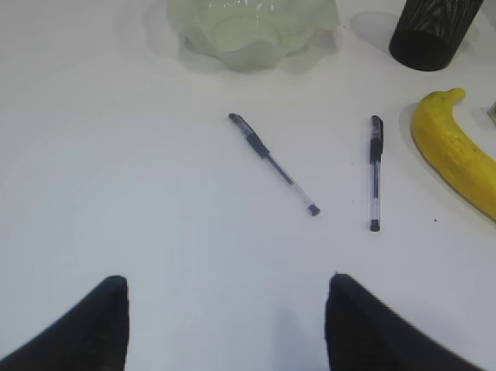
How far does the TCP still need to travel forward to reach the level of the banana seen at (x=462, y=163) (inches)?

around 11.4 inches

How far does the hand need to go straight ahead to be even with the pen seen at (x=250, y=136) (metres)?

around 0.346 metres

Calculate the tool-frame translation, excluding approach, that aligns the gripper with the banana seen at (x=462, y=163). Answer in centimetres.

right: 22.6 centimetres, then down: 4.7 centimetres

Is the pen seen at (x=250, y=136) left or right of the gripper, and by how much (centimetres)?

right: 2.9 centimetres

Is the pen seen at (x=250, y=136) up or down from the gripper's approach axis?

down

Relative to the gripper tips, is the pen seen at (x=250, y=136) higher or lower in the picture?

higher

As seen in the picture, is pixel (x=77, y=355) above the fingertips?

no

